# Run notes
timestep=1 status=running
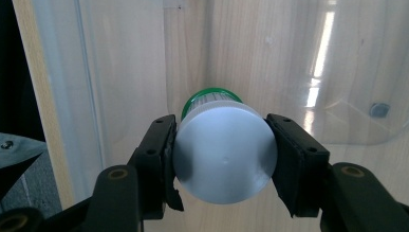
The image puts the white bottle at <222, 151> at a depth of eight centimetres.
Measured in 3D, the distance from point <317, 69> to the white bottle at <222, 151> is eleven centimetres.
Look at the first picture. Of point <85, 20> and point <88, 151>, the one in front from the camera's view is point <85, 20>.
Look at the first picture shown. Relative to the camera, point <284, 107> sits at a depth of sixteen centimetres.
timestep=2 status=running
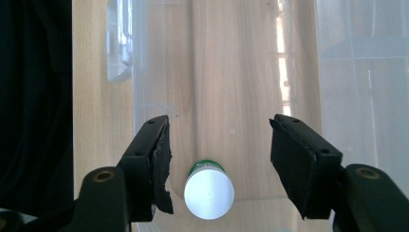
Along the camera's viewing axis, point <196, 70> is twenty-five centimetres out.
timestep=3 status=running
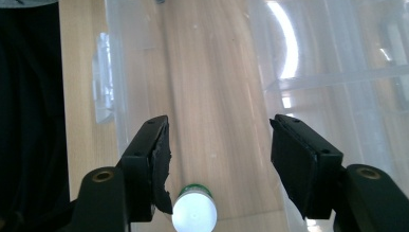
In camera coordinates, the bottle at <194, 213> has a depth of twenty centimetres.
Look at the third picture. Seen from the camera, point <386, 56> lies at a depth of twenty-nine centimetres.
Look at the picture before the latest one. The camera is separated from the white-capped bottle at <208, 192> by eighteen centimetres.
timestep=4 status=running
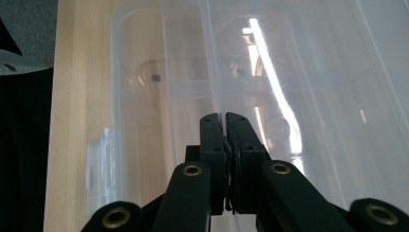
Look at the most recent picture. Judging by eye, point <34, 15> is one hundred five centimetres from the camera.
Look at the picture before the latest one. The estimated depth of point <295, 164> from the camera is eight centimetres.
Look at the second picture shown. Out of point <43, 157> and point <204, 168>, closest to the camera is point <204, 168>.
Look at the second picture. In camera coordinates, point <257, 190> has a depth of twenty-four centimetres.
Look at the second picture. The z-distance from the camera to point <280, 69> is twenty-five centimetres.
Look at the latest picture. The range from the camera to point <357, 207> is five centimetres.
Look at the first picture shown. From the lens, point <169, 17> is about fifteen centimetres away.
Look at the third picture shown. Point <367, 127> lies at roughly twenty-eight centimetres from the camera.
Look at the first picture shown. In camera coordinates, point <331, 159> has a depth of seventeen centimetres.
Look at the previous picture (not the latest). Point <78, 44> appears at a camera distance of twenty-eight centimetres.
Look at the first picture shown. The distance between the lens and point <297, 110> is sixteen centimetres.
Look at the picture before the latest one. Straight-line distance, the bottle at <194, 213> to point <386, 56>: thirty centimetres.
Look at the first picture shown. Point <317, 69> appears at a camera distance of fifteen centimetres.
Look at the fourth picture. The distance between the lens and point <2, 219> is twenty-four centimetres.
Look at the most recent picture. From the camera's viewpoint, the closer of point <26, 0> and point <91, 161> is point <91, 161>.
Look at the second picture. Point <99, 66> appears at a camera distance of twenty-four centimetres.
